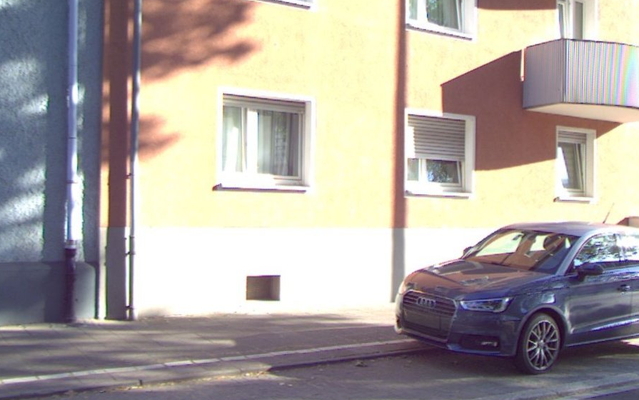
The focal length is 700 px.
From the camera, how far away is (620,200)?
49.2 feet

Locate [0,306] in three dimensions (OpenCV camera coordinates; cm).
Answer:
(-380, 121, 815)

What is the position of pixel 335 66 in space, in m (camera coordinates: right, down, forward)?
(0.23, -1.98, 10.90)

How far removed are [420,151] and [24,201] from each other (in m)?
6.59

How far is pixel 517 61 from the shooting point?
1316cm

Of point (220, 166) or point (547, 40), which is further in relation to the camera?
point (547, 40)

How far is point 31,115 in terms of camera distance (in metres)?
8.46

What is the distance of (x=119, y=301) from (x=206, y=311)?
1183mm

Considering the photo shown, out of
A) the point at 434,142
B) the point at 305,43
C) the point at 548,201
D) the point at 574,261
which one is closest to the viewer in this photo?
the point at 574,261

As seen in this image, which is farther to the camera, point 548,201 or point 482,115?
point 548,201

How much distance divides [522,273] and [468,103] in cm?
587

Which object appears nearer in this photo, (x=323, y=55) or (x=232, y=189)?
(x=232, y=189)

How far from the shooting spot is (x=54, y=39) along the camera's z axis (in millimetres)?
8587

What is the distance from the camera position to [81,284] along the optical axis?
8.72m

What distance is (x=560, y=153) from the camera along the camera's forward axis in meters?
14.6

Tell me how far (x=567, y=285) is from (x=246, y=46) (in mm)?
5308

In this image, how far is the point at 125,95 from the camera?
9034 millimetres

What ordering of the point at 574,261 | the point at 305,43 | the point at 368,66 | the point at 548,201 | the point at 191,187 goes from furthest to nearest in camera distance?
1. the point at 548,201
2. the point at 368,66
3. the point at 305,43
4. the point at 191,187
5. the point at 574,261

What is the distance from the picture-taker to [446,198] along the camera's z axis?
12205 millimetres

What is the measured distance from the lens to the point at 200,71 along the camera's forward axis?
962 centimetres

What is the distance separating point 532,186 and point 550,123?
4.11ft

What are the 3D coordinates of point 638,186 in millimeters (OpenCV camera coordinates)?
(6748, -282, 15393)

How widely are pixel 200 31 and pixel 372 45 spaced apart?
3.00 metres
